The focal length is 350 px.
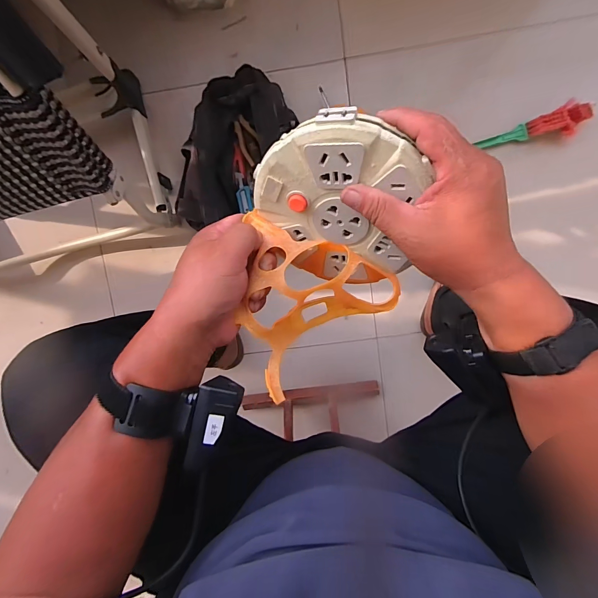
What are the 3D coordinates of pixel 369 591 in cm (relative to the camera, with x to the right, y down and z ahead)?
(4.4, 18.5, 22.0)

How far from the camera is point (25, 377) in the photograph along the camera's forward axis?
0.34m

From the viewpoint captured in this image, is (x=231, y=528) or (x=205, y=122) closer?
(x=231, y=528)

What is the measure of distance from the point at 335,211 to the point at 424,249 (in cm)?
8.2

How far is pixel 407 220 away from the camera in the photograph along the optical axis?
0.821ft

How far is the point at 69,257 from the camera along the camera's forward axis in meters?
0.81

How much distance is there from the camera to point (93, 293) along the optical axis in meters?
0.82

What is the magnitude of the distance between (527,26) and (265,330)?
3.223ft

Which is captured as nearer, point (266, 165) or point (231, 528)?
point (266, 165)

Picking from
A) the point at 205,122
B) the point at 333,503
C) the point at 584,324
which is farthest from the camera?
the point at 205,122

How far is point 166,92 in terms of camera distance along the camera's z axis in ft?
2.39

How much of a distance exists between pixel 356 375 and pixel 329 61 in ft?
2.21

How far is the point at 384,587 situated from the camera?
221 millimetres

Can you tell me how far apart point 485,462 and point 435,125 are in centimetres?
35.6

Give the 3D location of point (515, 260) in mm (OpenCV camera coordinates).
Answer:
(154, -27, 248)

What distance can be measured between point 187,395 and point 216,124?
58.1cm

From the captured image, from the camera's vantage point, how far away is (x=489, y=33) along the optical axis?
819mm

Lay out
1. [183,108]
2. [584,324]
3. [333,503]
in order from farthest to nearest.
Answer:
[183,108]
[333,503]
[584,324]

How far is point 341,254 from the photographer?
0.33 meters

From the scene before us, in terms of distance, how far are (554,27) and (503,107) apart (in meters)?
0.17

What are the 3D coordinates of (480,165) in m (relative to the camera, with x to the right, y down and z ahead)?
(0.116, -0.086, 0.224)

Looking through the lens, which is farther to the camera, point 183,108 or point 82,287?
point 82,287

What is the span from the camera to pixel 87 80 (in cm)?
69.2
